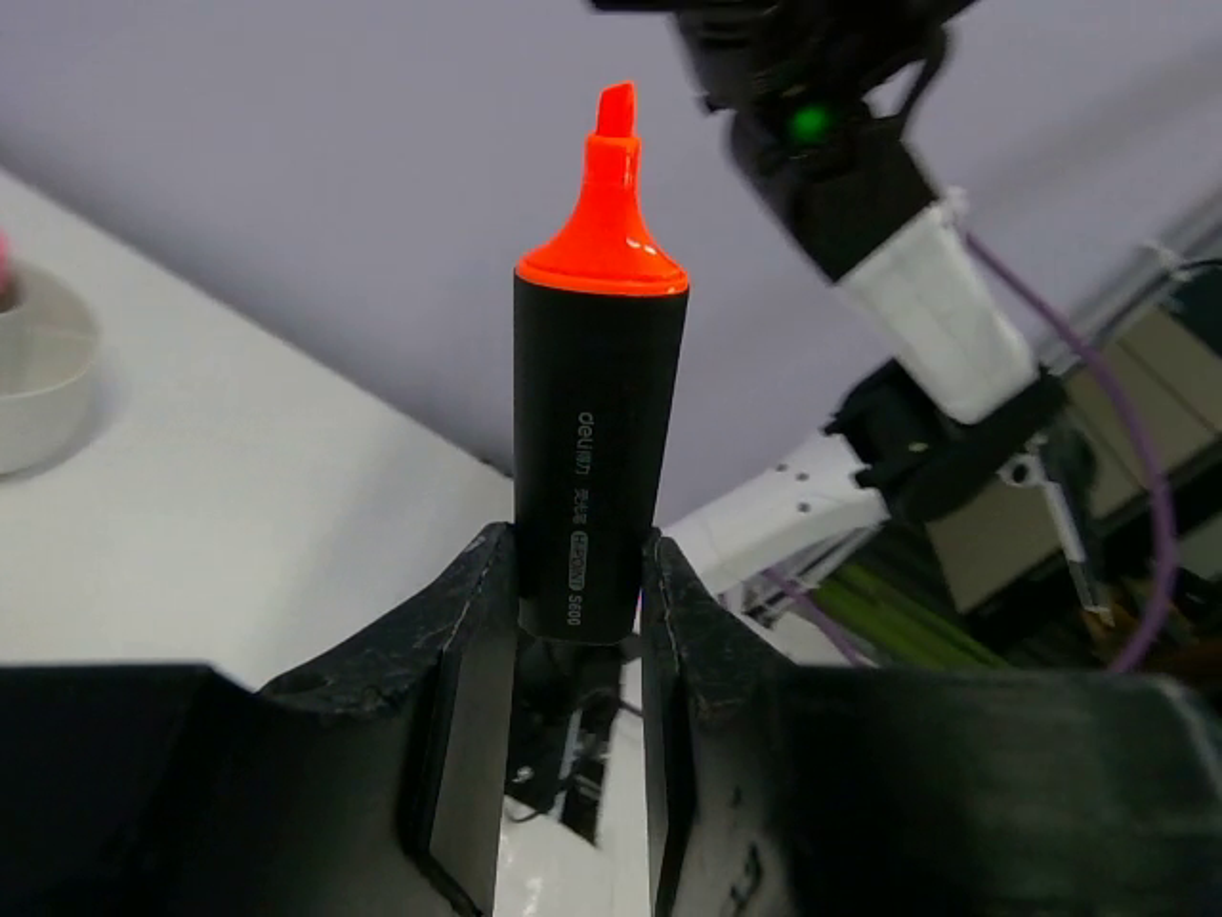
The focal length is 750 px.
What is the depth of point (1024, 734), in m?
0.033
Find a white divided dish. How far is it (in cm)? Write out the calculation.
Position in the image: (52, 333)
Edges: (50, 276), (50, 459)
Apparent size = 459 - 276 = 183 px
Actual size ≈ 12.5 cm
Depth = focal length × actual size / apparent size = 750 × 12.5 / 183 = 51.2 cm
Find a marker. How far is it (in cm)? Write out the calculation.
Position in the image: (600, 295)
Edges: (516, 362), (676, 362)
Apparent size = 676 - 516 = 160 px
Actual size ≈ 2.6 cm
Depth = focal length × actual size / apparent size = 750 × 2.6 / 160 = 12.2 cm
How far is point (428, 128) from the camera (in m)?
0.670
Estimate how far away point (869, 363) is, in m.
0.738
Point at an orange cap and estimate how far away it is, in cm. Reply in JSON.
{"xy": [604, 253], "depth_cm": 11.2}
